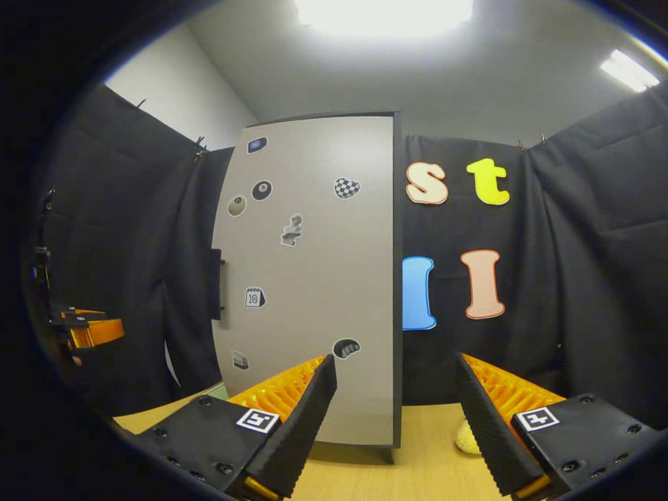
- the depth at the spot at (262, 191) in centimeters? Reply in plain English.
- Looking through the camera, the spot at (262, 191) is about 44.1 cm away.
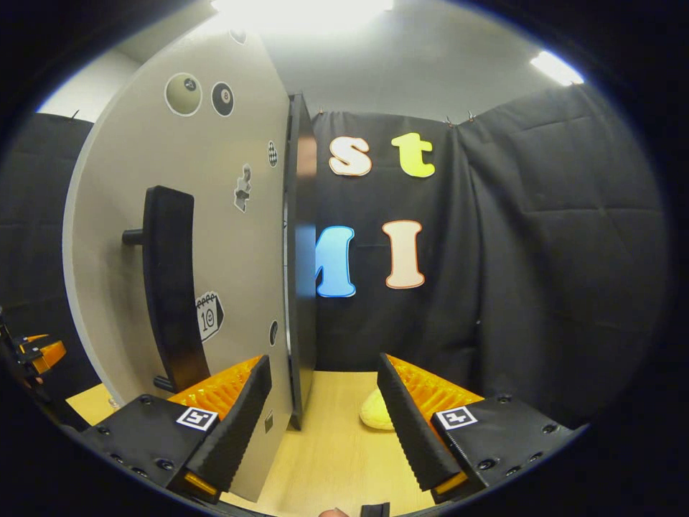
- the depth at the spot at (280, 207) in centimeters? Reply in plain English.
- Looking through the camera, the spot at (280, 207) is about 32.0 cm away.
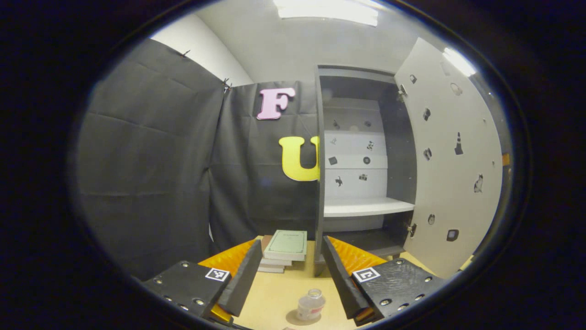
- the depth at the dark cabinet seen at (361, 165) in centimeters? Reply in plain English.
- Looking through the camera, the dark cabinet seen at (361, 165) is about 75.1 cm away.
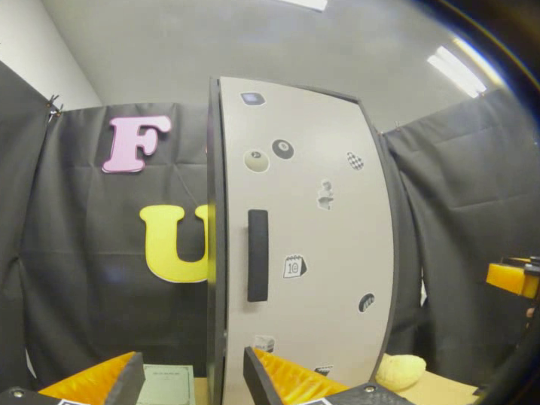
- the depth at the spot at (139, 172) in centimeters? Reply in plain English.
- Looking through the camera, the spot at (139, 172) is about 98.0 cm away.
